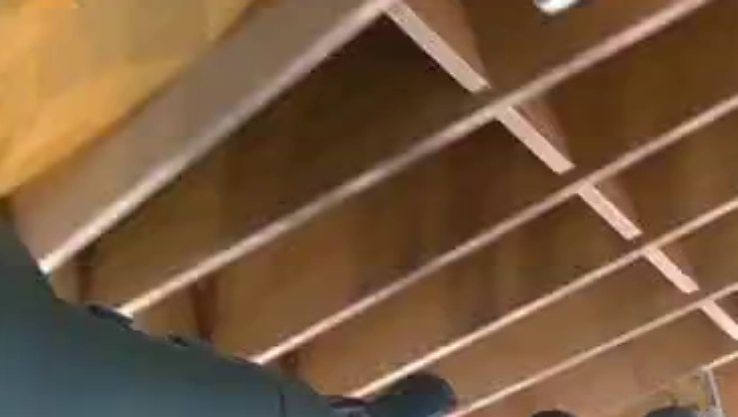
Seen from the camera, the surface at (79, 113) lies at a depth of 17.3 cm.
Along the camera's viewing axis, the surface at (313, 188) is 16.5 cm out.
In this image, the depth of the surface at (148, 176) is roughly 16.2 cm.
